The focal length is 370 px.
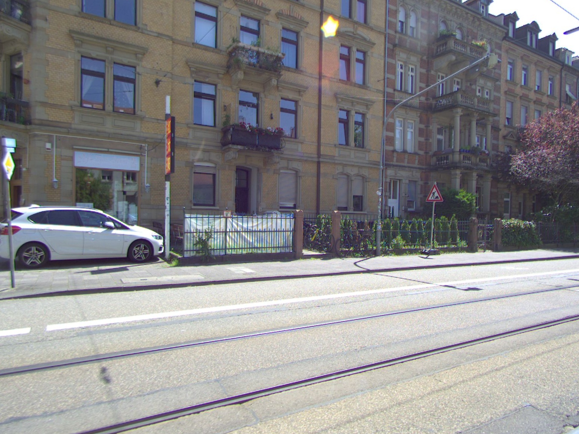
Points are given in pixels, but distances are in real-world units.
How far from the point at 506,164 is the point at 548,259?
12857 mm

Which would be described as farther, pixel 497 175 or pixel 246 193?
pixel 497 175

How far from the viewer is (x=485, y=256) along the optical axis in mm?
15035

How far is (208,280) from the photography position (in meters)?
8.52

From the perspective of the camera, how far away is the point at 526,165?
25355 millimetres

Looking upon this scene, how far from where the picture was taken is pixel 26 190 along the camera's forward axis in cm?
1371

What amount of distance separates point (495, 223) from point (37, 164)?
822 inches

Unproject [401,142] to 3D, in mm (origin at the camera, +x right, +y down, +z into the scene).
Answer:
(7258, -4664, 24356)

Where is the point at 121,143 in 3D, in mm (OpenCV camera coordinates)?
(-7033, -2939, 15231)

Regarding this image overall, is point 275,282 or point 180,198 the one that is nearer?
point 275,282

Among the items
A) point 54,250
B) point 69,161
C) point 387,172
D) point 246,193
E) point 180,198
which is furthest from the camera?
point 387,172

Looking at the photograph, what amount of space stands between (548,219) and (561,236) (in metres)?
1.62

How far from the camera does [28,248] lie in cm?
918

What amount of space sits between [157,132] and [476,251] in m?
14.9

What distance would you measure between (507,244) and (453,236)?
3895mm

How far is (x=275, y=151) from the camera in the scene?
18162 mm

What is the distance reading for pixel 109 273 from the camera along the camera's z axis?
27.5 feet

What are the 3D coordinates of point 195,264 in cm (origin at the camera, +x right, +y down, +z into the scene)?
(-261, 127, 1018)

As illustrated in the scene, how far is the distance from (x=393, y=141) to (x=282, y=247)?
47.0 ft

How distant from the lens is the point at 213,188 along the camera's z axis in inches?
695

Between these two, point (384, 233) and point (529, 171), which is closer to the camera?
point (384, 233)

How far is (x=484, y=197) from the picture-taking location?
25650mm

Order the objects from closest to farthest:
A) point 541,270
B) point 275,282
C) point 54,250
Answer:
point 275,282
point 54,250
point 541,270
